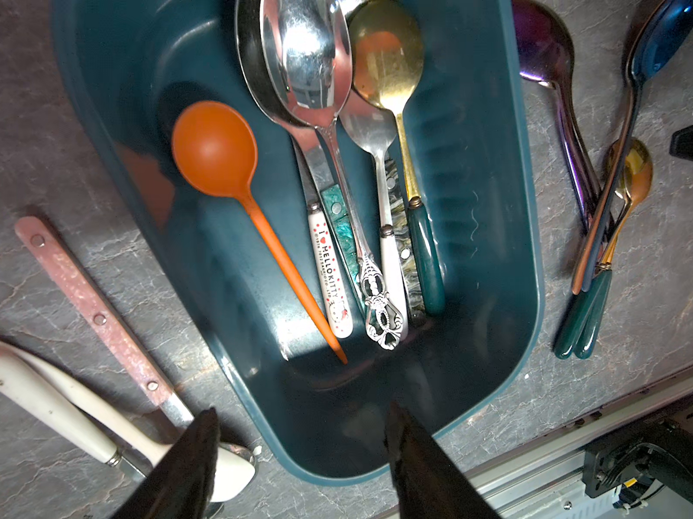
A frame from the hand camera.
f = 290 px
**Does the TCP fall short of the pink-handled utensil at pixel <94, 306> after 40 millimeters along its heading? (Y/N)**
Y

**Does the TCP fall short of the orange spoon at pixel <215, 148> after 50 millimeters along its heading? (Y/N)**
Y

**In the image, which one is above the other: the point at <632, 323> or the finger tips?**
The point at <632, 323>

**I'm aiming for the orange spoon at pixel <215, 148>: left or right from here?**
Left

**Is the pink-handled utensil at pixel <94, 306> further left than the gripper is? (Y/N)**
Y

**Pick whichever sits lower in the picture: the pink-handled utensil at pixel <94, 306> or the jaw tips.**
The jaw tips

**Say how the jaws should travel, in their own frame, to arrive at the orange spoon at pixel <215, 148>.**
44 millimeters left, 67 millimeters up, 92 millimeters forward

